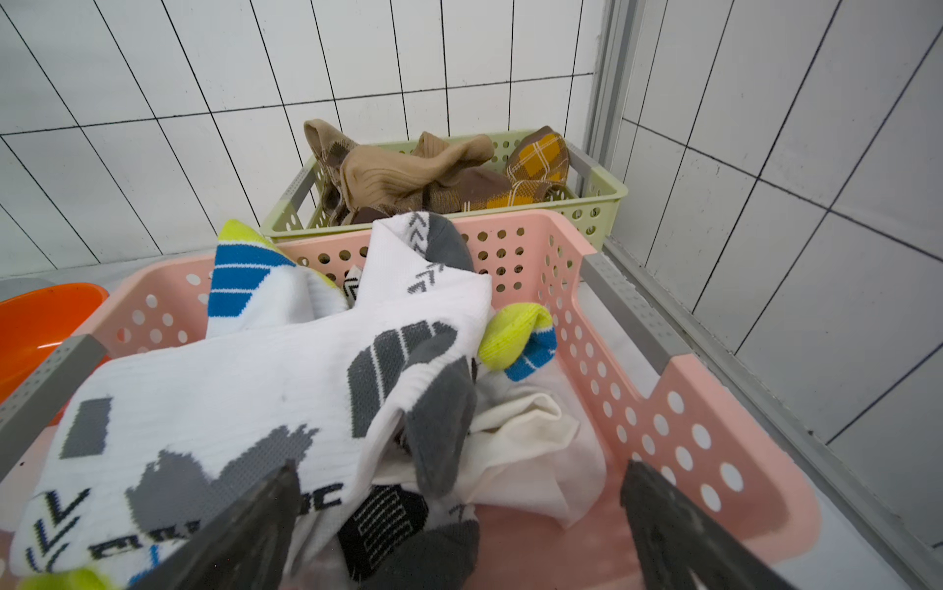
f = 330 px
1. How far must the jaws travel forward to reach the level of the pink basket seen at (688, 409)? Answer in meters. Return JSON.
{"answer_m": 0.040}
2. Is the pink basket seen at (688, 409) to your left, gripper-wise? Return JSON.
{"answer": false}
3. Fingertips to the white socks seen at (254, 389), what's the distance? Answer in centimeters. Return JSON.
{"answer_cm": 10.4}
